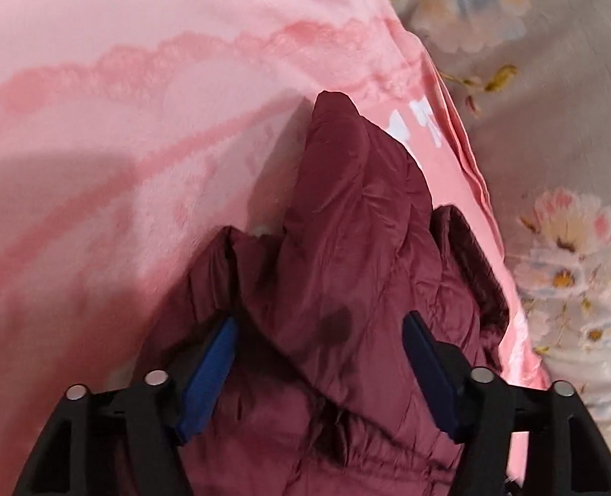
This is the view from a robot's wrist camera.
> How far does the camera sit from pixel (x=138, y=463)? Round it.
4 centimetres
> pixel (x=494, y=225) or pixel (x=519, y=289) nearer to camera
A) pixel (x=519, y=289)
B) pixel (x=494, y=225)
B) pixel (x=494, y=225)
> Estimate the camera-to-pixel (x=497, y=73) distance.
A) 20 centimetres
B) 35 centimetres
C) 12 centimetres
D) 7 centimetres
B) 35 centimetres
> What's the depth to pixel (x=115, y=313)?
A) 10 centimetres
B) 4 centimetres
A) 10 centimetres
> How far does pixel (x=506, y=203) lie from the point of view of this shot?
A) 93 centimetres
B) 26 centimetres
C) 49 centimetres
C) 49 centimetres
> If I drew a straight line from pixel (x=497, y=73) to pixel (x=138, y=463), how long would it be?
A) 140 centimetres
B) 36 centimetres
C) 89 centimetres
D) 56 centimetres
D) 56 centimetres
